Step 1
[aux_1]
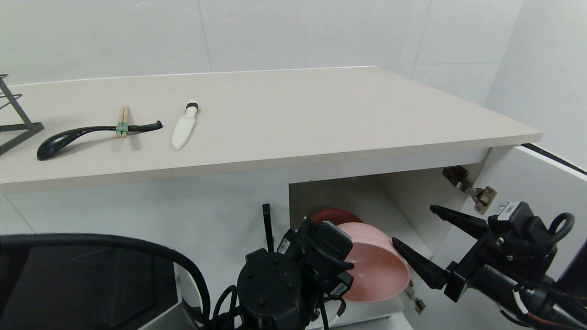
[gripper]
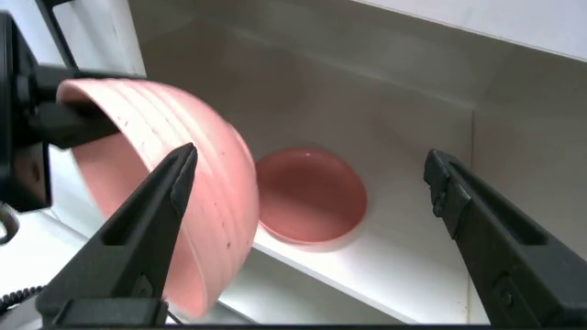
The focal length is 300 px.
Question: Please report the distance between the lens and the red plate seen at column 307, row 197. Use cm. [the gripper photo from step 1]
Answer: Around 37.3 cm.

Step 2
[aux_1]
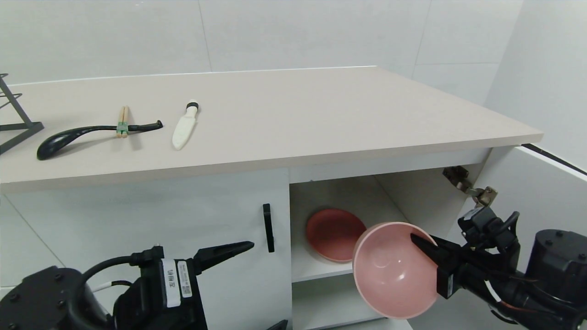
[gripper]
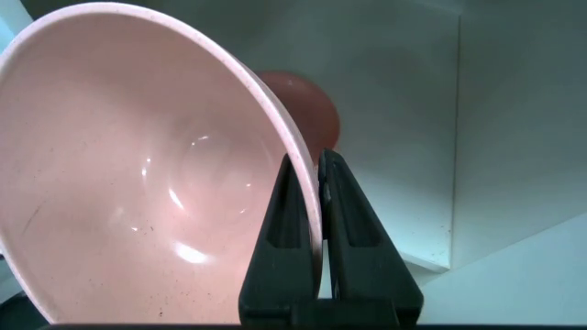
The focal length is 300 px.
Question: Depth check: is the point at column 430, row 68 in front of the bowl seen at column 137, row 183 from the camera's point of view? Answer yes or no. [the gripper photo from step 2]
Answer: No.

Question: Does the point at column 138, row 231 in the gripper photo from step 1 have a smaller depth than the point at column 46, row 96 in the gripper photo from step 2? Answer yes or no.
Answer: Yes.

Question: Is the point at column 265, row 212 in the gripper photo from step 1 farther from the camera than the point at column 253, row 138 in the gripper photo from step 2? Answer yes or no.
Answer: Yes.

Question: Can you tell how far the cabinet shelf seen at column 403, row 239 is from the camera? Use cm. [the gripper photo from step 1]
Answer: Around 35.5 cm.

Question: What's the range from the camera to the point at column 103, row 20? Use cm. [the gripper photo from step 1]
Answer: Around 20.0 cm.

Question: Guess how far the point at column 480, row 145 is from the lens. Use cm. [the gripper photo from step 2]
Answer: Around 29.9 cm.

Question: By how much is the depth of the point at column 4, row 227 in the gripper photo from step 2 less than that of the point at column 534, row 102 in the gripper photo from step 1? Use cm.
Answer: 29.5 cm.

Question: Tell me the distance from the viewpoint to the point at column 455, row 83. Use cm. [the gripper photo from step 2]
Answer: Around 37.3 cm.

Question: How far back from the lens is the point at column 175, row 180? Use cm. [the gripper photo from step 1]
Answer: Around 10.1 cm.

